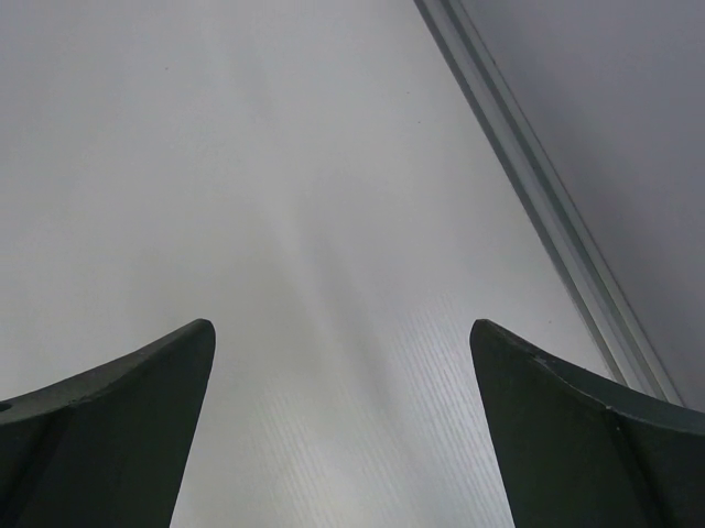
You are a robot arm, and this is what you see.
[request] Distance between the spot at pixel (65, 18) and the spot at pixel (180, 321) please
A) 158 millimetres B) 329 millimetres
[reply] B) 329 millimetres
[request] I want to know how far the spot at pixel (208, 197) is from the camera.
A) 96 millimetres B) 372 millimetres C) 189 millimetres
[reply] B) 372 millimetres
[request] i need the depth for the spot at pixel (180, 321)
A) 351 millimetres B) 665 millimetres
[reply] A) 351 millimetres
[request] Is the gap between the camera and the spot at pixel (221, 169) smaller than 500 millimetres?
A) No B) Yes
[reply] B) Yes
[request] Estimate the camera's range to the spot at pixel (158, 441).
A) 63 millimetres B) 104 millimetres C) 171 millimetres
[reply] B) 104 millimetres
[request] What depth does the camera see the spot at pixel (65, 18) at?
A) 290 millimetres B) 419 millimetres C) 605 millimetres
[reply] B) 419 millimetres
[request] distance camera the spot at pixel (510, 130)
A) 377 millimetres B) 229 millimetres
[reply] A) 377 millimetres
